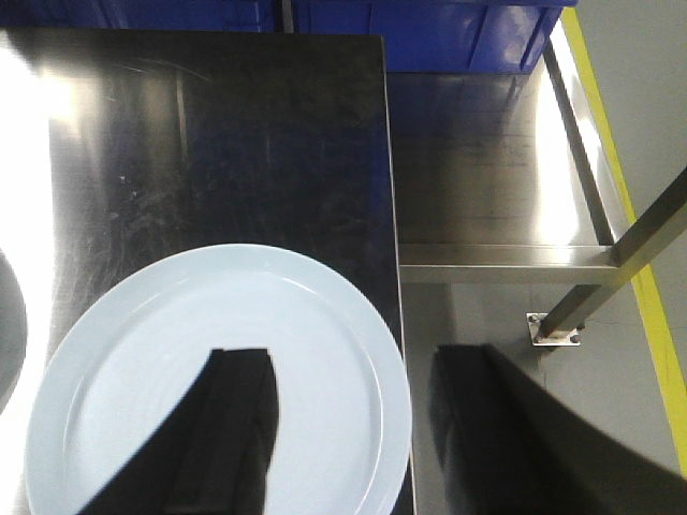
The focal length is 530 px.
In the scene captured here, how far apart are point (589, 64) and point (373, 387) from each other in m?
1.76

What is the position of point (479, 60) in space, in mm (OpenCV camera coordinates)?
(261, -352, 1040)

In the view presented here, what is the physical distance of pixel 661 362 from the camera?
3.901ft

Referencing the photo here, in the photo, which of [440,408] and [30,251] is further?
[30,251]

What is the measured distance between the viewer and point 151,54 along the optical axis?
42.4 cm

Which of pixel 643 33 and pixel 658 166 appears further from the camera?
pixel 643 33

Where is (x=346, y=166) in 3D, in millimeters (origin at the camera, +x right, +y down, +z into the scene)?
(1, -53, 373)

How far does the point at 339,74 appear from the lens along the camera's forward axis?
42.2cm

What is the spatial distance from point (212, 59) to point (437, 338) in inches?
35.97

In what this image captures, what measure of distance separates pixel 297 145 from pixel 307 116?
0.03m

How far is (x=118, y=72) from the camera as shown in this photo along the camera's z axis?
0.41m

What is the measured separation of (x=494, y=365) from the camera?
0.10 metres

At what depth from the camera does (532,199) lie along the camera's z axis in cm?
89.0

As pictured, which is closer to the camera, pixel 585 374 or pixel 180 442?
pixel 180 442

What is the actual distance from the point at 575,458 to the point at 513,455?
11 millimetres

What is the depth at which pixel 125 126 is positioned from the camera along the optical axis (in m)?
0.39

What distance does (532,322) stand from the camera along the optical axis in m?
1.14
